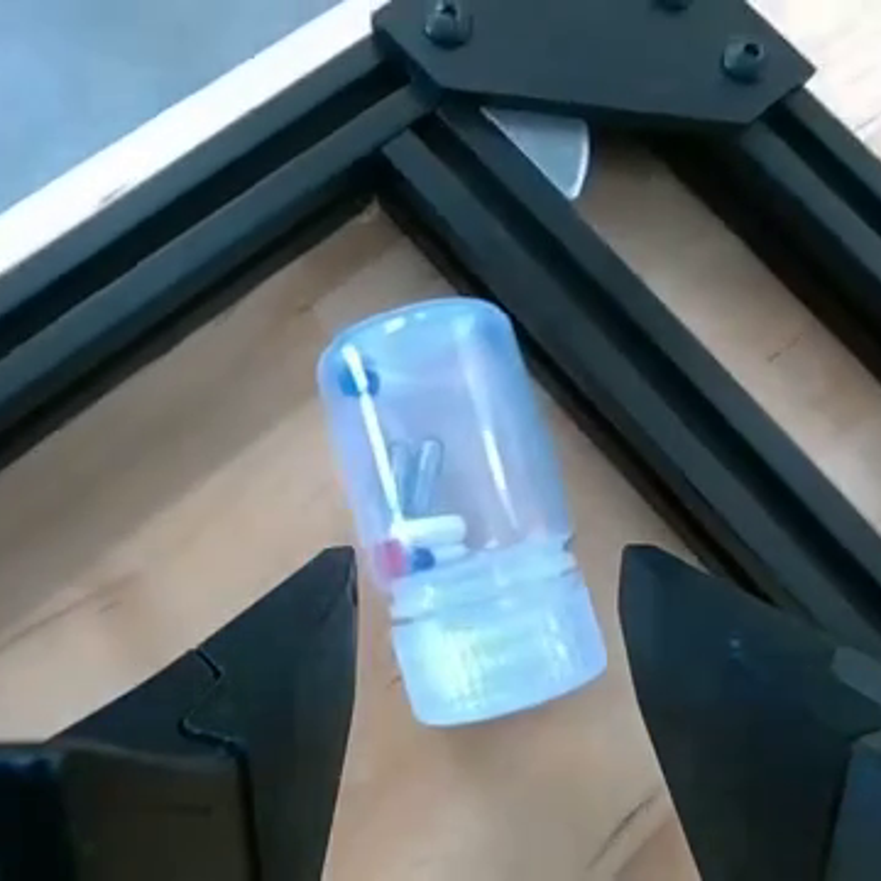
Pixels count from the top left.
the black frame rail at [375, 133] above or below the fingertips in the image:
above
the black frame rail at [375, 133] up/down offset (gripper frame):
0.06 m up
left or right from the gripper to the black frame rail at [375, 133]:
left
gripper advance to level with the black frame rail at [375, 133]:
0.06 m
